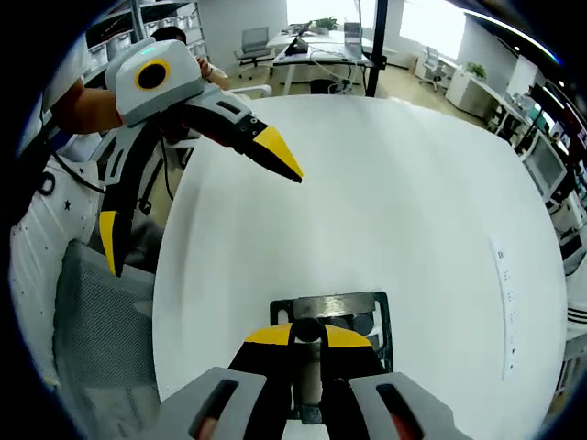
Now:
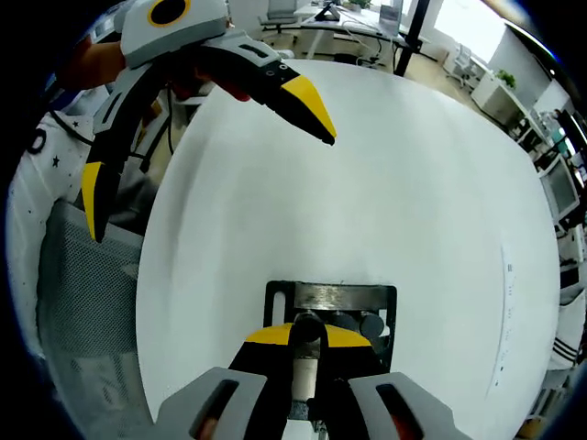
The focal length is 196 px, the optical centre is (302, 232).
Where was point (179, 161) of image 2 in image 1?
[179, 206]
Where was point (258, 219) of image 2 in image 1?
[255, 250]
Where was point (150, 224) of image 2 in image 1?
[160, 264]
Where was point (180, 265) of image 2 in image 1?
[190, 297]
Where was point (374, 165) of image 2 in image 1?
[352, 187]
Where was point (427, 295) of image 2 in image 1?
[419, 294]
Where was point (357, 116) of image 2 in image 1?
[332, 144]
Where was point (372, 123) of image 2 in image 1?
[346, 148]
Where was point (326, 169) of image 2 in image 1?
[309, 197]
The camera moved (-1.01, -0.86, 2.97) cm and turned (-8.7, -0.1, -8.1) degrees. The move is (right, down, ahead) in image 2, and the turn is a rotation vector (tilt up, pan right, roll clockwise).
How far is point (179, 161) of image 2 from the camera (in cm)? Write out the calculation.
Same point in image 1: (179, 206)
Lens distortion: too large to triangulate
Depth by eye ≈ 24.2 cm
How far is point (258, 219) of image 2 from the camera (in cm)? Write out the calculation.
Same point in image 1: (255, 250)
Lens distortion: small
With the camera's turn undone = (255, 250) rotated by (8.7, 0.1, 8.1) degrees = (255, 213)
Disparity in y = 213 - 219 = -6 px, too small to triangulate
Depth by eye ≈ 21.6 cm
